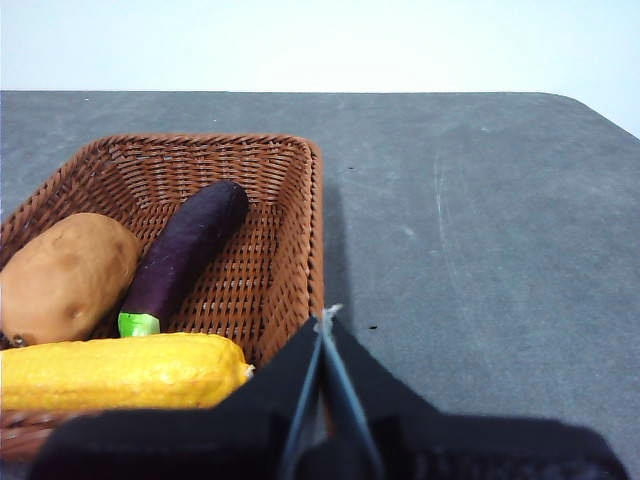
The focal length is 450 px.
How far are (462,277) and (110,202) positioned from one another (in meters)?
0.28

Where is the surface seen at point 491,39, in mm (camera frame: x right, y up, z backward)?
(243, 297, -675)

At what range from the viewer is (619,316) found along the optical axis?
302 mm

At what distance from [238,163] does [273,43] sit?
360 millimetres

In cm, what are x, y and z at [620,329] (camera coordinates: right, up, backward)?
(18.9, -5.9, -29.3)

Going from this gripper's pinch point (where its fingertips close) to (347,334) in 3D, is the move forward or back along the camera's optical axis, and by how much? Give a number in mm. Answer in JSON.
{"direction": "back", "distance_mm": 18}

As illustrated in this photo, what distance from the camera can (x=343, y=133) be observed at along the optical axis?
577 mm

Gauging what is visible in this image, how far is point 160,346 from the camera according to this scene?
8.27 inches

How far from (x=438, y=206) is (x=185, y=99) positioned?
44.3 cm

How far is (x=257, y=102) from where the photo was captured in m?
0.68

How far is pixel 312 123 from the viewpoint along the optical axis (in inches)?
23.80

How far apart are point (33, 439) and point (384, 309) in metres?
0.20

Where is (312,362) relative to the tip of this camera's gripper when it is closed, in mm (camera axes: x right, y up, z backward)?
(-3, -1, 34)

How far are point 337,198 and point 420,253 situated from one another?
111 mm

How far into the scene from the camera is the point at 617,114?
2.426 ft

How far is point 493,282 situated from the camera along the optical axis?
13.02 inches

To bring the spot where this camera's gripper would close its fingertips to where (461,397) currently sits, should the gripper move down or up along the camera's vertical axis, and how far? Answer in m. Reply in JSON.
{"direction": "down", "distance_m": 0.062}

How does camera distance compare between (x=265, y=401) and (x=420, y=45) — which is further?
(x=420, y=45)

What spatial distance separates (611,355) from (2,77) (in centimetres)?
84.8

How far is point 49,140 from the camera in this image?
53.5 cm

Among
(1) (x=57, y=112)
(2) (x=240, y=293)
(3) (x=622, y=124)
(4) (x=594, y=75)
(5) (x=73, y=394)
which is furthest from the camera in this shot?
(3) (x=622, y=124)

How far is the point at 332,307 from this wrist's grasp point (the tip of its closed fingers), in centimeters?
16.5

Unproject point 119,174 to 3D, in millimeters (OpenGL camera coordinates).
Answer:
(-174, 53, -377)

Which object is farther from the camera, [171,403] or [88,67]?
[88,67]

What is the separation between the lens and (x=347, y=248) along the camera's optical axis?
365mm

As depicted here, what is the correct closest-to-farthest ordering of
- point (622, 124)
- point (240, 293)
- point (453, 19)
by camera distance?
1. point (240, 293)
2. point (453, 19)
3. point (622, 124)
